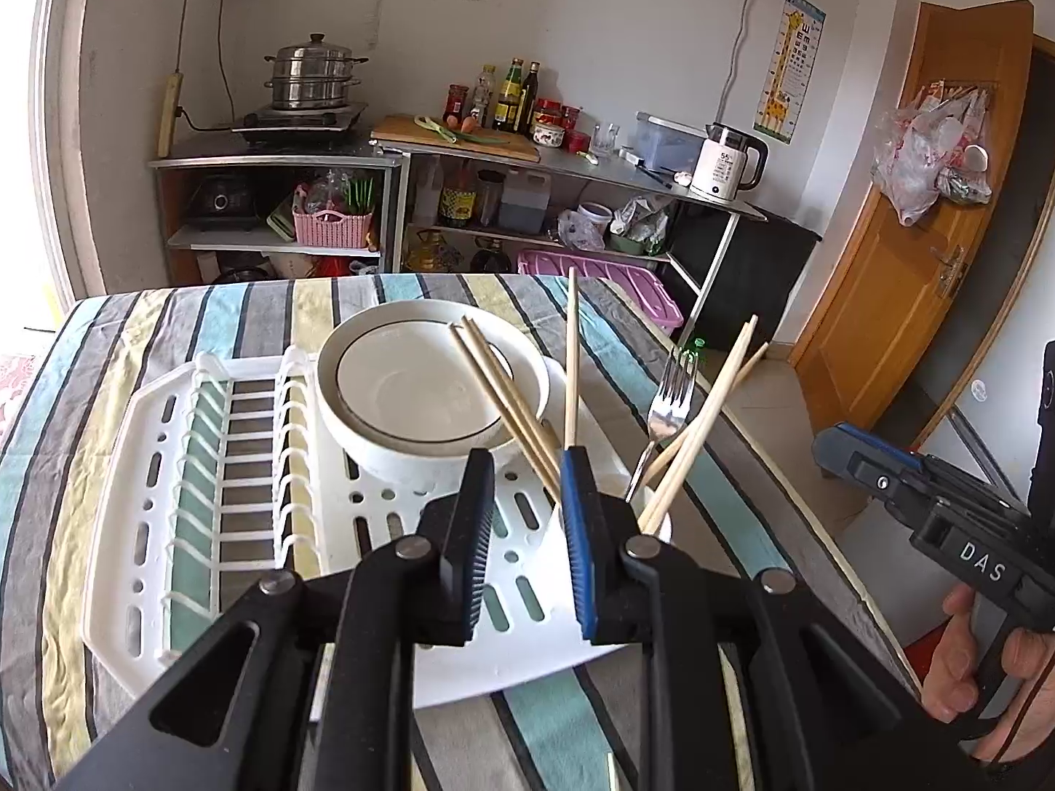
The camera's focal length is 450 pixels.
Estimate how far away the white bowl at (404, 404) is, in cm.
28.1
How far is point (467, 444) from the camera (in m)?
0.24
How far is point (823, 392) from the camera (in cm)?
160.4
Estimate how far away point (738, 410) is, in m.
1.60
